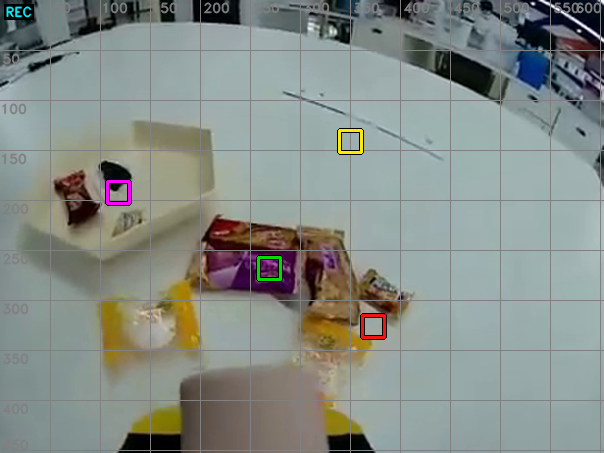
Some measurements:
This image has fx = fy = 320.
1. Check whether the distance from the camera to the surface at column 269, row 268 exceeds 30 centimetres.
No.
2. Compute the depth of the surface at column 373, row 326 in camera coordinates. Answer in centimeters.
22.5
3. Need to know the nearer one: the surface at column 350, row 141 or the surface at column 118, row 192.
surface at column 118, row 192
